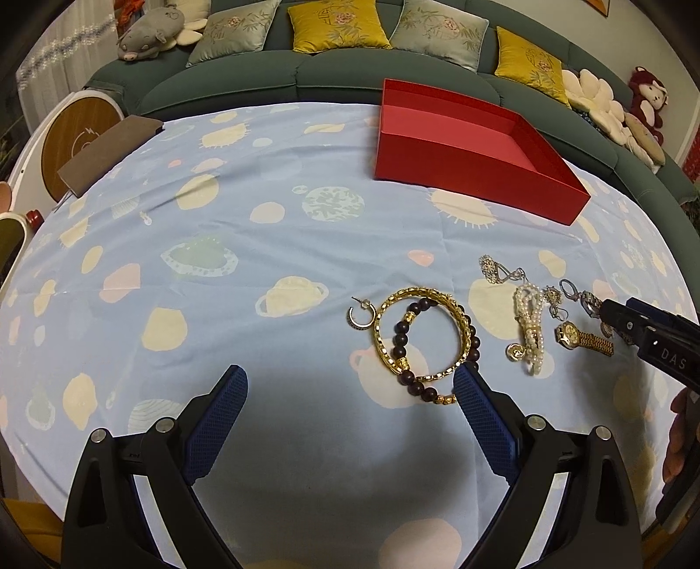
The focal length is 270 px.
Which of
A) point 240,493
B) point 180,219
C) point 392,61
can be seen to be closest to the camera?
point 240,493

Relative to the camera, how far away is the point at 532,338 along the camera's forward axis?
15.0 cm

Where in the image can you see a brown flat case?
[110, 153]

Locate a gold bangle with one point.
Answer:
(420, 333)

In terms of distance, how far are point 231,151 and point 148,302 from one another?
0.20 m

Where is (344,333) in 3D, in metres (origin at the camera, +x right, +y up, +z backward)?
(-0.004, -0.023, -0.157)

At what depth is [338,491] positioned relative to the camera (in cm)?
11.0

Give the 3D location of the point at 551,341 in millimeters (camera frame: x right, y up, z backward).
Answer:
(147, -35, -158)

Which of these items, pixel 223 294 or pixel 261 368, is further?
pixel 223 294

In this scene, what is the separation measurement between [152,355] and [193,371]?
0.117 ft

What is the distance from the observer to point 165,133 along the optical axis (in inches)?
12.62

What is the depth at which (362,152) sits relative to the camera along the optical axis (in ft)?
0.87

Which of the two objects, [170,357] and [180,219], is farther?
[180,219]

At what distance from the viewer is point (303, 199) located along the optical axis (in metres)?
0.22

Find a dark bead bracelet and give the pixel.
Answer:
(400, 346)

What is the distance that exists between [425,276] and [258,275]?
0.371ft

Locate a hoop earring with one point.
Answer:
[361, 313]

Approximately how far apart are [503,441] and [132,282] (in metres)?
0.25

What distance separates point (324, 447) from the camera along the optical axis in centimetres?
12.2

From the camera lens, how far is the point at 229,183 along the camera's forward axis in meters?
0.23

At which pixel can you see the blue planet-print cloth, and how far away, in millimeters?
(271, 263), 181 millimeters

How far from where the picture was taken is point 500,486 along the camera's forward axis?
0.11 metres
